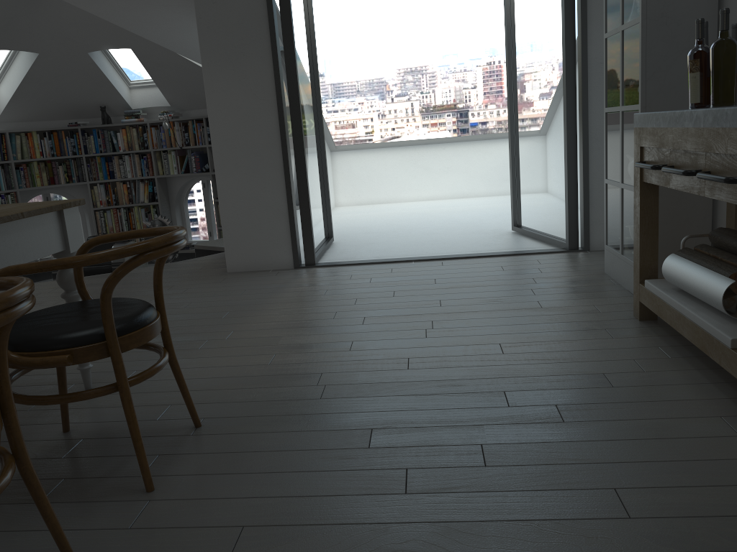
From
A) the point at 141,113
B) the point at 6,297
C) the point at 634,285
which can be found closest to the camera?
the point at 6,297

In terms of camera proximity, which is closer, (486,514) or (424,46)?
(486,514)

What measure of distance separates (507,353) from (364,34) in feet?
65.2

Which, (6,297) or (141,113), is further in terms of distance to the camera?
(141,113)

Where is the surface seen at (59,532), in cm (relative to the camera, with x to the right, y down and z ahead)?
(-74, 66, 154)

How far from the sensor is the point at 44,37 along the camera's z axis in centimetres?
761

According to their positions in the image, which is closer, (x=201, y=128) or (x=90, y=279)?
(x=90, y=279)

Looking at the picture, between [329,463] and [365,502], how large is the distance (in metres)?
0.25

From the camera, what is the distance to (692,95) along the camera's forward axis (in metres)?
2.55

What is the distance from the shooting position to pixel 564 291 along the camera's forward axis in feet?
11.9

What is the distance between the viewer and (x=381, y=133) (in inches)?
848

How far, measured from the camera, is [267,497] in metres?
1.78

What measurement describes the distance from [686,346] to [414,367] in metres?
1.13

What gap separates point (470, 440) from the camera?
201cm

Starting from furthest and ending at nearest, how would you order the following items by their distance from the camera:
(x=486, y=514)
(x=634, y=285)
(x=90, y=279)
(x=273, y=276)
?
1. (x=90, y=279)
2. (x=273, y=276)
3. (x=634, y=285)
4. (x=486, y=514)

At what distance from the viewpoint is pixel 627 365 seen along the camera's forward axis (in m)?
2.50

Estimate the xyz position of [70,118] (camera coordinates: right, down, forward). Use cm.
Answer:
(-426, -198, 913)

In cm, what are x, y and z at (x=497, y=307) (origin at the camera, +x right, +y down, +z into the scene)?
(69, 27, 342)

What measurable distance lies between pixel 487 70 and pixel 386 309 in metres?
18.0

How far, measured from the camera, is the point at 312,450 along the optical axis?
202 cm

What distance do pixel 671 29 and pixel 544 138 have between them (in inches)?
761

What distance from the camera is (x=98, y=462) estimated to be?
6.74 feet

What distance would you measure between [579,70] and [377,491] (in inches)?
142
